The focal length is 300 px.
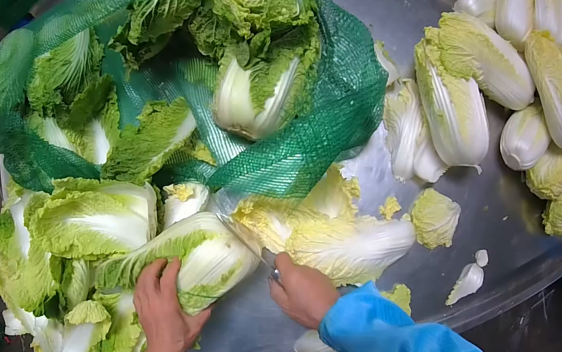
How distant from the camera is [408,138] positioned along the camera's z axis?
47.3 centimetres

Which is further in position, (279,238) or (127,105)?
(127,105)

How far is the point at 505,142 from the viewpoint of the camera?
436 mm

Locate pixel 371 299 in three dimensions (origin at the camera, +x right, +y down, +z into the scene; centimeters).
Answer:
(11.6, 14.6, 33.2)

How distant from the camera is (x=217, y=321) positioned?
0.50m

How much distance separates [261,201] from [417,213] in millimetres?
261

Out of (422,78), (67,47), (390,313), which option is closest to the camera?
(390,313)

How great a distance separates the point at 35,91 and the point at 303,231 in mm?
594

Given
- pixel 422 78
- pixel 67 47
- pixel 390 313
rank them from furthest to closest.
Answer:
pixel 67 47 → pixel 422 78 → pixel 390 313

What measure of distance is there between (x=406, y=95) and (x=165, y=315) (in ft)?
1.70

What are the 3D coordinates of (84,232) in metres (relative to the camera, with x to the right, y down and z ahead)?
(-0.367, 0.099, 0.466)

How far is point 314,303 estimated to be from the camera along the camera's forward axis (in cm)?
33.1

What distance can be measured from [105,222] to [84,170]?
106 mm

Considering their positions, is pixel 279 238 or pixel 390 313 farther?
pixel 279 238

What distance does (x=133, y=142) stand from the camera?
1.618 ft

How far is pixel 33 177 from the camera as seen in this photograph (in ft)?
1.48

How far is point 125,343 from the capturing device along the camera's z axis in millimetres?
446

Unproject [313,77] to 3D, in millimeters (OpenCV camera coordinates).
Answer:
(54, -157, 459)

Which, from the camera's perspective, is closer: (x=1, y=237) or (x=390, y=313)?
(x=390, y=313)

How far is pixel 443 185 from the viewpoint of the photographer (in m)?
0.49

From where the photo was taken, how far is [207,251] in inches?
14.52

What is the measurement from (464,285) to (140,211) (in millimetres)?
606

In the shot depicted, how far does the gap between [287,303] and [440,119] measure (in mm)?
355
